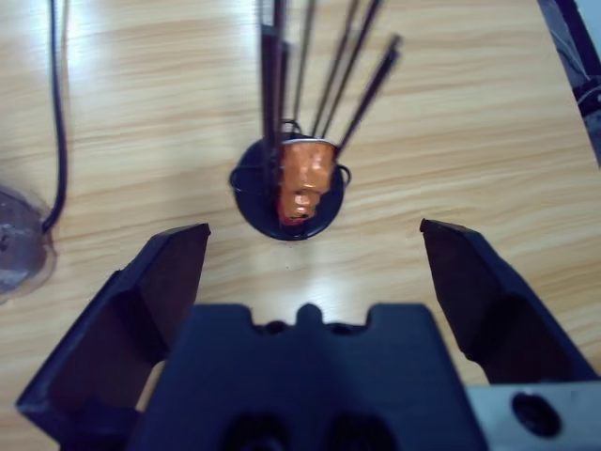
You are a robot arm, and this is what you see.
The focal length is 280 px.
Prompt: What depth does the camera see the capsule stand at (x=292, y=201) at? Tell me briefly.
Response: 18.9 centimetres, roughly.

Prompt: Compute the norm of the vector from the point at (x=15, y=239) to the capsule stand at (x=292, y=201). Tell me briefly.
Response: Roughly 21.6 centimetres in a straight line.

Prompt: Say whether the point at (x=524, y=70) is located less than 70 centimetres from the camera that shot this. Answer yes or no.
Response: yes

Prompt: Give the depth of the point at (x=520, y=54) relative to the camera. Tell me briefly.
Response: Roughly 35.1 centimetres from the viewpoint.

